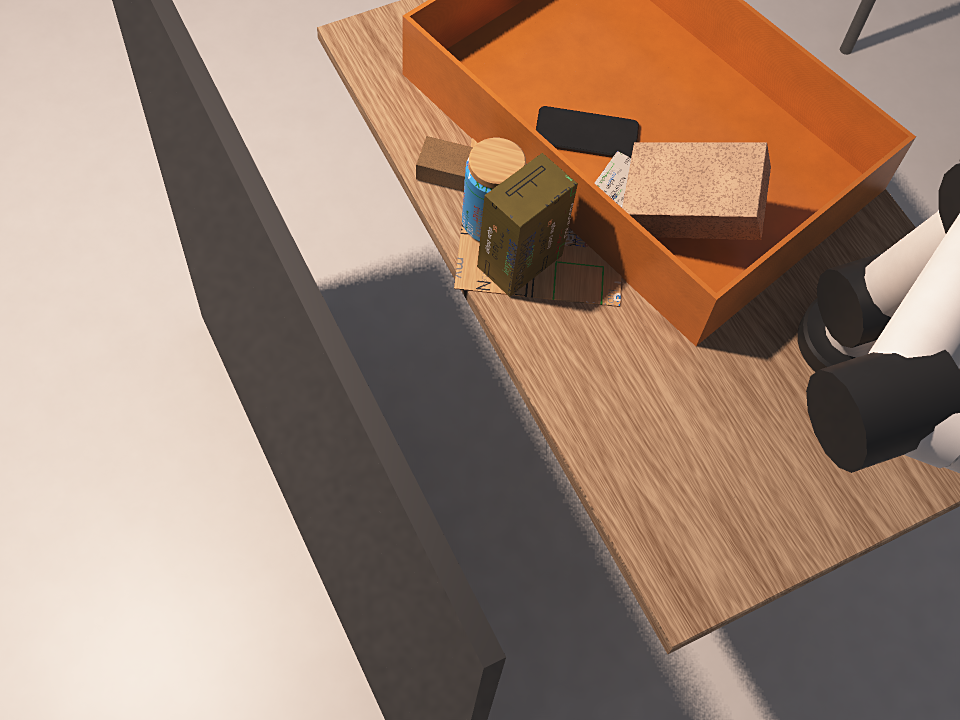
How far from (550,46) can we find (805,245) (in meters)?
0.501

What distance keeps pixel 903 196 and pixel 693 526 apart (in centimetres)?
140.2

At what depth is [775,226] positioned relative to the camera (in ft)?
5.607

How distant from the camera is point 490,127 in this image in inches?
66.63

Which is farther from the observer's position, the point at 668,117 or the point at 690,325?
the point at 668,117

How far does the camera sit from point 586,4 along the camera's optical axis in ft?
6.188

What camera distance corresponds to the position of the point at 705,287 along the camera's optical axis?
1515mm

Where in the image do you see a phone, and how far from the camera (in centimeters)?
(587, 131), 175.9 centimeters

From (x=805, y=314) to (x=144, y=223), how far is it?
1415mm

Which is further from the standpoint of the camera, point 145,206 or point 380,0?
point 380,0

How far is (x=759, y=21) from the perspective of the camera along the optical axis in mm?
1740

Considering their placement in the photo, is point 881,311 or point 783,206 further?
point 783,206

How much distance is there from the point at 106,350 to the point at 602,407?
3.800ft

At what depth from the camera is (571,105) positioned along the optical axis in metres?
1.790

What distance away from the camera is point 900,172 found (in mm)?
2639

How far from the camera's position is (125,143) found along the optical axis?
255.6 centimetres

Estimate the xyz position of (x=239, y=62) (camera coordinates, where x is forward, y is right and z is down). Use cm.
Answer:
(267.6, -52.7, -65.2)

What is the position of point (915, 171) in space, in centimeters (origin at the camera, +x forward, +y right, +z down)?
(264.3, 94.3, -40.8)
